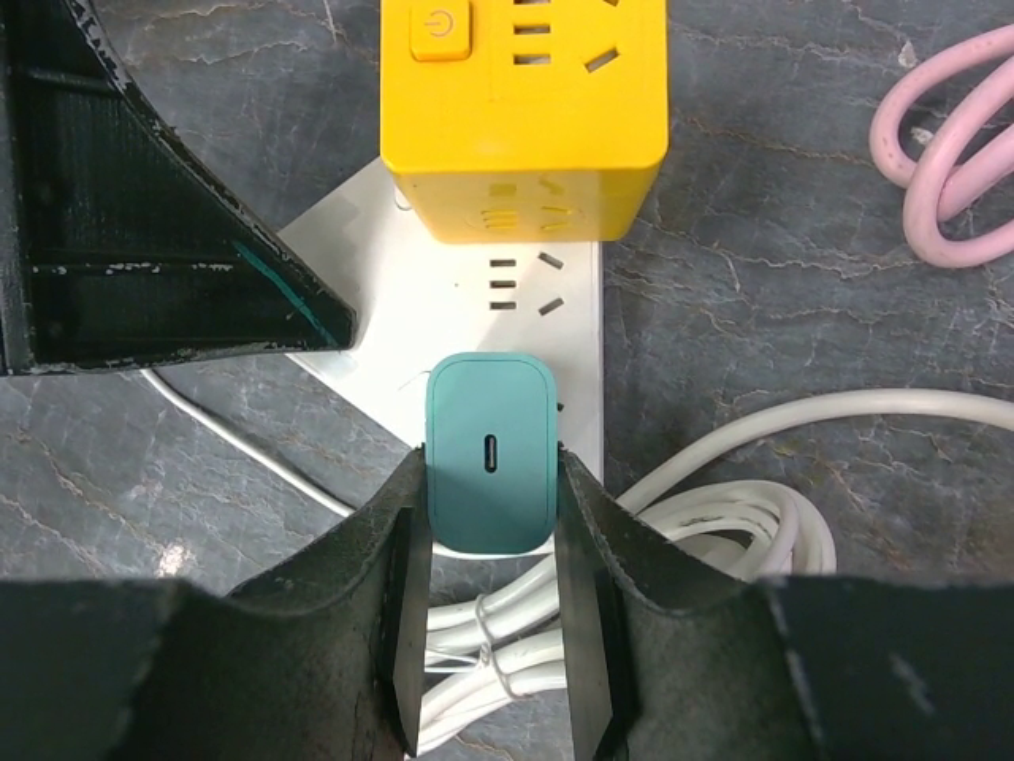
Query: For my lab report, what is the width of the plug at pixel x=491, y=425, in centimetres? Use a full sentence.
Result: The span of the plug at pixel x=491, y=425 from edge to edge is 2.8 centimetres.
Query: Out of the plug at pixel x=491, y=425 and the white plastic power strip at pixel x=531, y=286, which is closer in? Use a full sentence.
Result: Between the plug at pixel x=491, y=425 and the white plastic power strip at pixel x=531, y=286, the one that comes first in depth is the plug.
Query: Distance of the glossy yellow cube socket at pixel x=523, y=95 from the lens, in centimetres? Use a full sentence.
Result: The depth of the glossy yellow cube socket at pixel x=523, y=95 is 12.6 centimetres.
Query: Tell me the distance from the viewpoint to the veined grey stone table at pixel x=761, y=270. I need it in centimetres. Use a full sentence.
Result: Along the camera's viewing axis, the veined grey stone table at pixel x=761, y=270 is 19.5 centimetres out.
